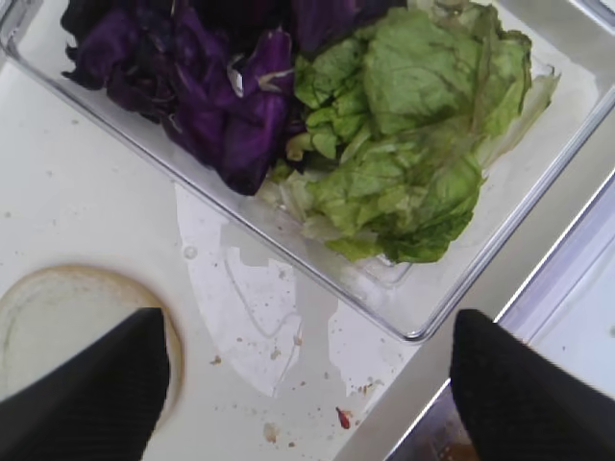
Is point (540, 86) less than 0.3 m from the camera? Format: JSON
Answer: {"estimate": true}
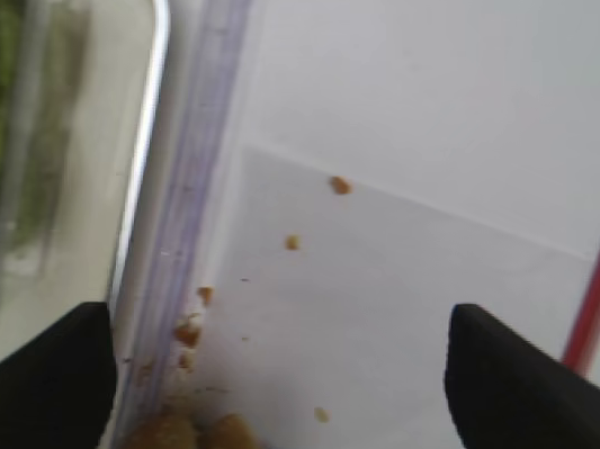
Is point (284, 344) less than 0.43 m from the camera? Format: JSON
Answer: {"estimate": true}
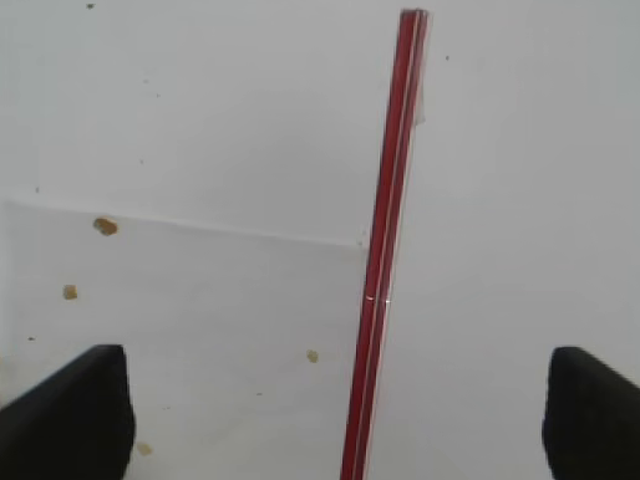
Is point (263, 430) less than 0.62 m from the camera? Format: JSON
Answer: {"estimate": true}
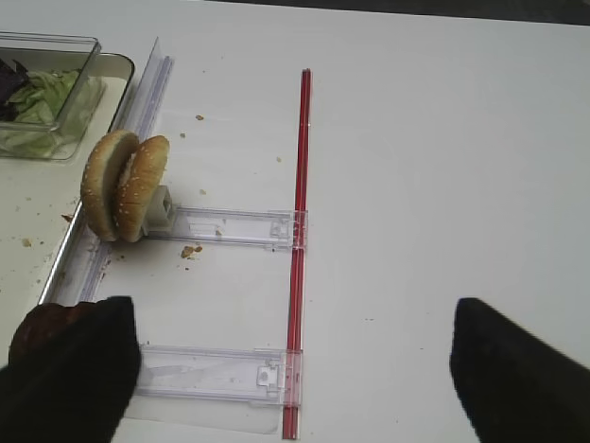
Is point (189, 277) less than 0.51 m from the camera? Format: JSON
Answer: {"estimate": true}
